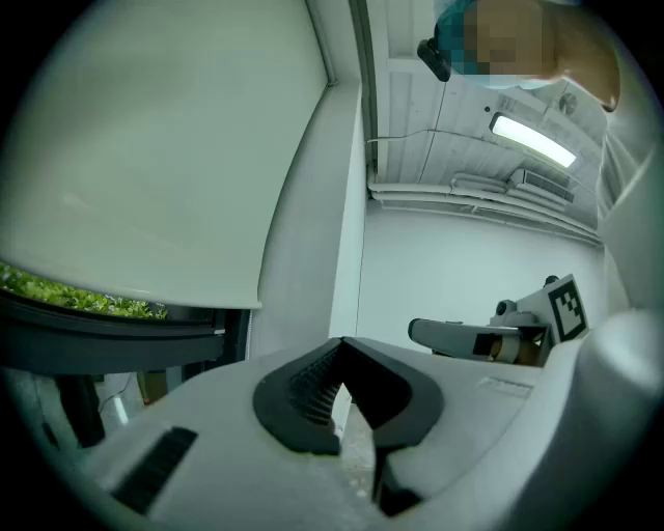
Pixel <444, 292> sits 158 centimetres from the camera.
Measured in 3D, the distance from pixel <397, 155> to pixel <450, 273> is 149 centimetres.
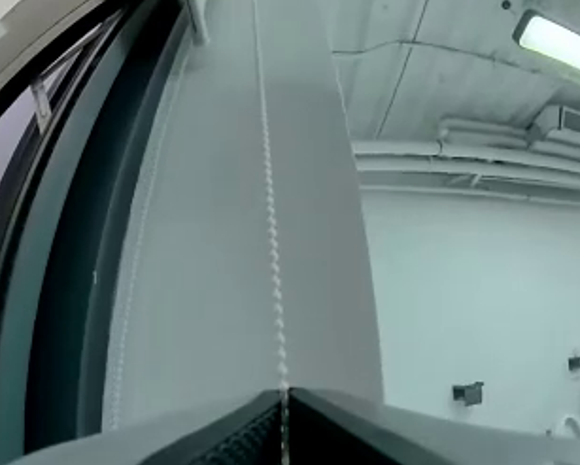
Pixel <51, 76> sits 28 centimetres from the camera.
Measured in 3D, the distance from pixel <350, 68> to pixel <380, 118> is 44 centimetres.
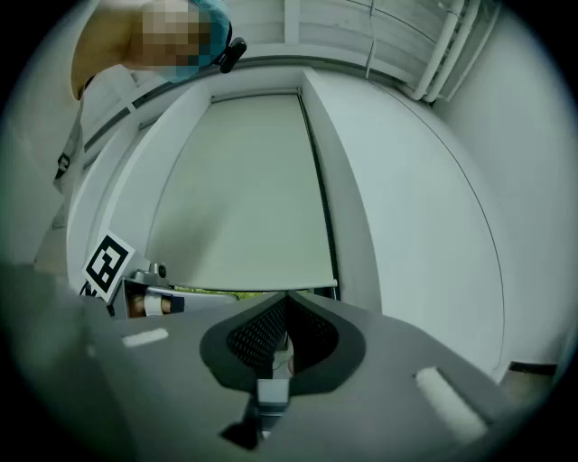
Pixel <243, 264> sits 43 centimetres from the camera.
Measured in 3D, the distance from pixel <243, 264> to the blind at <245, 190> is 29 centimetres.
